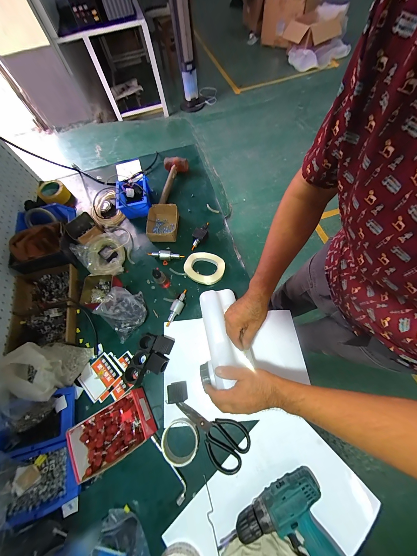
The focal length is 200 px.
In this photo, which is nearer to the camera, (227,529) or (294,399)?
(294,399)

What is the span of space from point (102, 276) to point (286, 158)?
2.09 m

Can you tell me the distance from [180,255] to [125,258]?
7.90 inches

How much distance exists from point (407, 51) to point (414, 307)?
0.859 feet

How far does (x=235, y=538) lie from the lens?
1.358 ft

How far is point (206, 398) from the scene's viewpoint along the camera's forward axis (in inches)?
20.64

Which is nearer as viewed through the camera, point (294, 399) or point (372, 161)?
point (372, 161)

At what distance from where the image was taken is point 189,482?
0.46 meters

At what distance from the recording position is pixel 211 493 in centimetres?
45.5

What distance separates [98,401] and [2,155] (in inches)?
34.93

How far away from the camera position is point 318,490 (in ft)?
1.35

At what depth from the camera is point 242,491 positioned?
448 mm

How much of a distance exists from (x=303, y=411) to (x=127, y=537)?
0.47 m

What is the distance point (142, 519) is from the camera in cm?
44.9

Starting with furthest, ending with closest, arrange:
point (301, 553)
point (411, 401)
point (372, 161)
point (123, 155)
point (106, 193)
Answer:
1. point (123, 155)
2. point (106, 193)
3. point (301, 553)
4. point (411, 401)
5. point (372, 161)

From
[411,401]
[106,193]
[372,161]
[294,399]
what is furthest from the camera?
[106,193]

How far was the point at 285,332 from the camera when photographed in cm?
58.1

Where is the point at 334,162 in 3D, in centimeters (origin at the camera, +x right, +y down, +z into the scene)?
(18.2, -16.7, 28.9)

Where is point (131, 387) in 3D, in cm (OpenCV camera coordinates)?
(-20.8, 29.6, 53.8)

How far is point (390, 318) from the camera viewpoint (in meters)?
0.27

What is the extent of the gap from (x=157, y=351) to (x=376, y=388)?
1.25 m

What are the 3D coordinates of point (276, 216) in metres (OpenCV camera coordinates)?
(0.139, -0.125, 0.404)

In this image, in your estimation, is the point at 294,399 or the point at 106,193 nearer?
the point at 294,399
